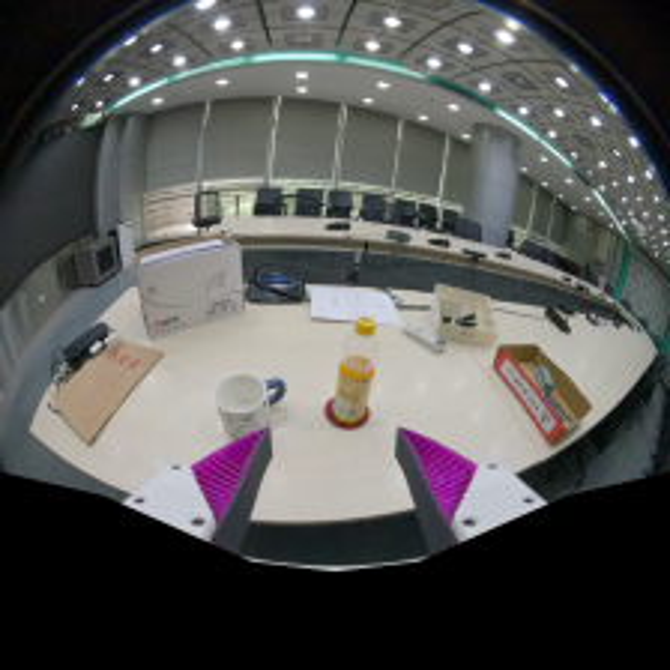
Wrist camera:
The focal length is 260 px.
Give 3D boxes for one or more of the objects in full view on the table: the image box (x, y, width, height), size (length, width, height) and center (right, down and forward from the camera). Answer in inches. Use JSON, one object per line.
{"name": "white mug", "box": [215, 374, 72, 66], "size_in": [5.3, 4.1, 3.2], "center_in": [-5.8, 5.0, 17.7]}

